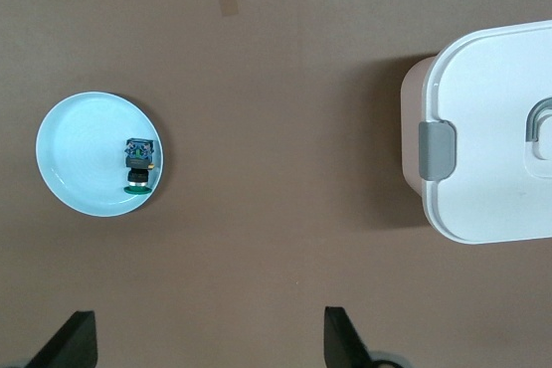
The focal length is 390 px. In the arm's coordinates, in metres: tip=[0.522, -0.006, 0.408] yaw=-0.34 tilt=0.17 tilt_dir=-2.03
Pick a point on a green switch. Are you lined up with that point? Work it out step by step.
Green switch: pixel (141, 165)
Where the gripper would land: (235, 140)
Gap right in the image ≈ -0.132 m
Gap up in the image ≈ -0.029 m
Image right, in the arm's axes = (cos(yaw), sin(yaw)) = (cos(-0.34), sin(-0.34)) = (0.943, -0.333)
Image up, in the arm's axes = (-sin(yaw), cos(yaw)) = (0.333, 0.943)
Move = gap right × image right + gap up × image up = -0.132 × (0.943, -0.333) + (-0.029) × (0.333, 0.943) = (-0.134, 0.017) m
New position = tip + move = (0.522, -0.006) + (-0.134, 0.017) = (0.388, 0.011) m
Length of the move = √((-0.134)² + 0.017²) = 0.135 m
Lined up (within 0.02 m)? 0.135 ≥ 0.02, so no
